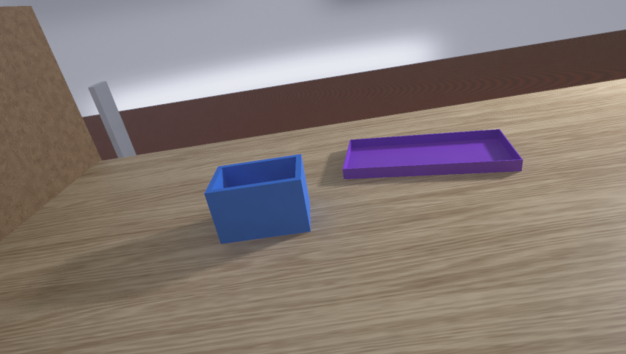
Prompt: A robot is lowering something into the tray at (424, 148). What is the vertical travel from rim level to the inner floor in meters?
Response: 0.017

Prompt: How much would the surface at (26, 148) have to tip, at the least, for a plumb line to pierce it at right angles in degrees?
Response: 90

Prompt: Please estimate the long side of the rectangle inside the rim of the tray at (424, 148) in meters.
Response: 0.254

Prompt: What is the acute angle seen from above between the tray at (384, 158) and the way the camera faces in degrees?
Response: 75

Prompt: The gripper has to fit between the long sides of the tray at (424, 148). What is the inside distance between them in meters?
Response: 0.121

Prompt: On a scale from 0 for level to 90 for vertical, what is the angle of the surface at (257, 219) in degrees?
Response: 90

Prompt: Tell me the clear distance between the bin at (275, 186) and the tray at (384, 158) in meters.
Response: 0.077

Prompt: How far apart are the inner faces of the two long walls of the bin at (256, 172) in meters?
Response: 0.064

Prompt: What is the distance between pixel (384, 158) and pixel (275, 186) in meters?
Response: 0.256

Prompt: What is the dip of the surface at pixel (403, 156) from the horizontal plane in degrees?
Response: 0

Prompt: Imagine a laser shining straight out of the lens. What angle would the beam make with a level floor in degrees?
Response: 26

